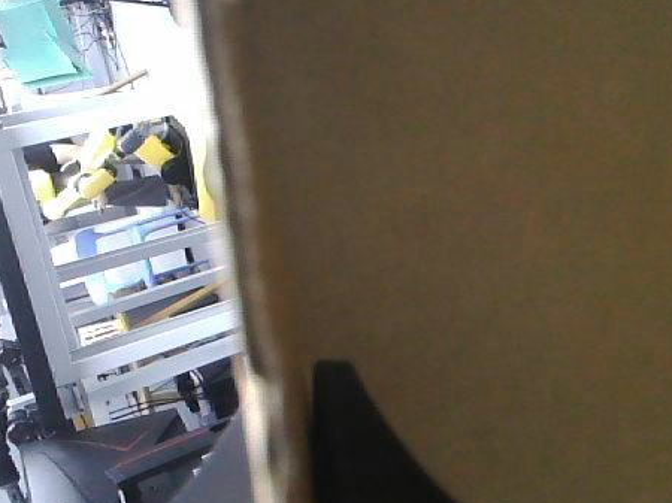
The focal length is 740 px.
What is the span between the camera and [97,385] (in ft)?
6.065

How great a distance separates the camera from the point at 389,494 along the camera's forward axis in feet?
0.262

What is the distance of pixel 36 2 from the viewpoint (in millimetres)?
3299

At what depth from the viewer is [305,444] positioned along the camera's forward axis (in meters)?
0.104

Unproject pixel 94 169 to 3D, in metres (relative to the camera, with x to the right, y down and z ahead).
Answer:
(-1.014, -0.346, 3.057)

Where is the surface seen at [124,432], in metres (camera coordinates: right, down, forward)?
(-0.468, 0.400, 1.637)

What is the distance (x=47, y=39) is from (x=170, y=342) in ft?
7.107

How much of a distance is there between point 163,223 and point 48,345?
1.906 metres

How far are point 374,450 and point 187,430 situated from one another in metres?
1.628

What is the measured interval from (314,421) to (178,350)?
189.4 centimetres

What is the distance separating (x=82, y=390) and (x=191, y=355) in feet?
0.945

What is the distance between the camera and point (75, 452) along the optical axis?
5.122 ft

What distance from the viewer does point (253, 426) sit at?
9.4cm

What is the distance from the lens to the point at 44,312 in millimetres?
1664

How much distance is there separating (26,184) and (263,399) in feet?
5.485

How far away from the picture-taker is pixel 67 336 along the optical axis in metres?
1.705

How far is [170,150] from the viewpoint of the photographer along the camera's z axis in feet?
11.252

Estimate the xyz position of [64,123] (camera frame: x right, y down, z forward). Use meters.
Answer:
(-0.609, -0.289, 1.630)
